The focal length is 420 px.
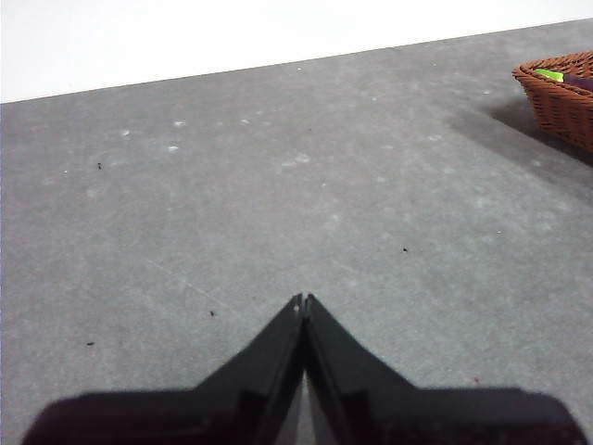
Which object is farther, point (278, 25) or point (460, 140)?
point (278, 25)

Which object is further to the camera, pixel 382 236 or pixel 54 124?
pixel 54 124

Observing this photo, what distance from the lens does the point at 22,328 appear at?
10.51 inches

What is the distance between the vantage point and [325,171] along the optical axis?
417 mm

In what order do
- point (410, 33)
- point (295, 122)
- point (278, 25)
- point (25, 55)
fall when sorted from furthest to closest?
point (410, 33), point (278, 25), point (25, 55), point (295, 122)

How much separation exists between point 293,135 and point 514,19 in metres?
0.648

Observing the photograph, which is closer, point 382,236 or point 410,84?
point 382,236

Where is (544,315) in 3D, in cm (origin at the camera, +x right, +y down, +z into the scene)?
(14.7, 5.6, 25.8)

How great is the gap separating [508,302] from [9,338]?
312mm

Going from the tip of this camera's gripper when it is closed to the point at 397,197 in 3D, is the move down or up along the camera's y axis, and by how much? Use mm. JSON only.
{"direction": "up", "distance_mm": 49}

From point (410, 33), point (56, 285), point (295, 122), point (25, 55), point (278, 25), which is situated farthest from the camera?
point (410, 33)

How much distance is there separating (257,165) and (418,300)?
0.230 metres

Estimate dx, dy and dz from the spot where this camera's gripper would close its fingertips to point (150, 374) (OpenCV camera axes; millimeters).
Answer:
(-85, 57, 103)

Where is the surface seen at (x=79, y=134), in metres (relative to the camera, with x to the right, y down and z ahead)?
(-0.274, -0.108, 0.516)

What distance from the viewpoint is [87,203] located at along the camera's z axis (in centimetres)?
38.6

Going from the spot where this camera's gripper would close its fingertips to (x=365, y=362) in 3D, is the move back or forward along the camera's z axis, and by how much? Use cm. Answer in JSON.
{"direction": "back", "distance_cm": 4.4}

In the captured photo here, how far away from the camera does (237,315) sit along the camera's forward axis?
26.9cm

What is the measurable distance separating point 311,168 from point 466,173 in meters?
0.149

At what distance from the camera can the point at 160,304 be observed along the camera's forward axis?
27.9 centimetres

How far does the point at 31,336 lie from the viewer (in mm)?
261

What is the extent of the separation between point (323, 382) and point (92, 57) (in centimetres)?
69.8

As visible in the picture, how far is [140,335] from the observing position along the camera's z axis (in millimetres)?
259

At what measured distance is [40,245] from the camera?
0.337 meters

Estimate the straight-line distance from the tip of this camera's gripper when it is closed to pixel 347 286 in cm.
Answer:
15.7

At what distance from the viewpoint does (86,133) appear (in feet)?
1.708

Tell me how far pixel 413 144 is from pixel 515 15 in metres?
0.596

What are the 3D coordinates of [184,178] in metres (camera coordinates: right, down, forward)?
(-0.118, -0.044, 0.417)
